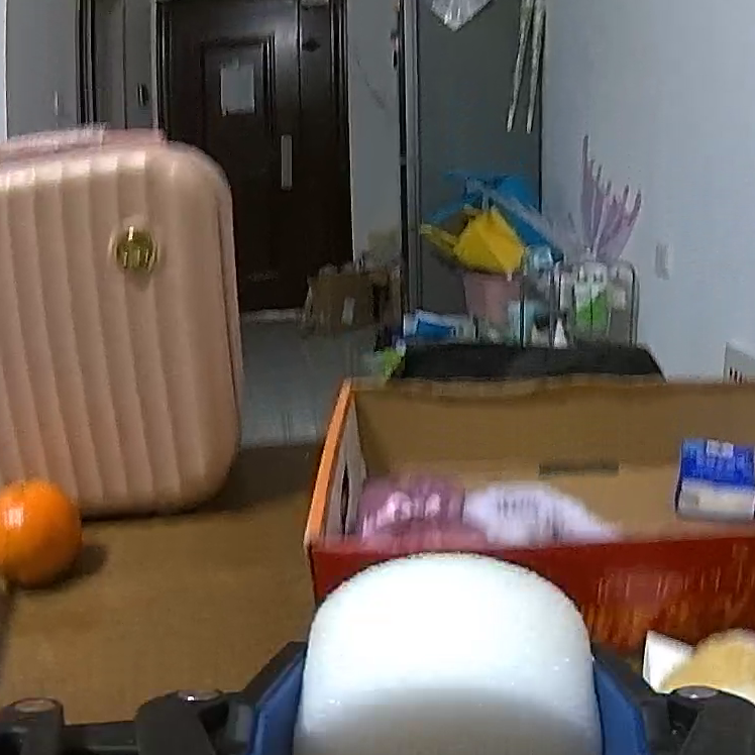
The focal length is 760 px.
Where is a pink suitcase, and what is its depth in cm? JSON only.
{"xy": [32, 326], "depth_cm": 40.5}
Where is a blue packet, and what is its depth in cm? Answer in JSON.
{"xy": [714, 477], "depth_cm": 47.4}
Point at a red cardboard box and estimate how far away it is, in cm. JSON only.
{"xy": [657, 587], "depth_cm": 31.9}
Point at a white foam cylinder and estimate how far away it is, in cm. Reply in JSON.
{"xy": [444, 689], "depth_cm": 11.7}
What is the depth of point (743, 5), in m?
1.26
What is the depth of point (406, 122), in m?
2.76
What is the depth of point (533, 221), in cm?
237.8
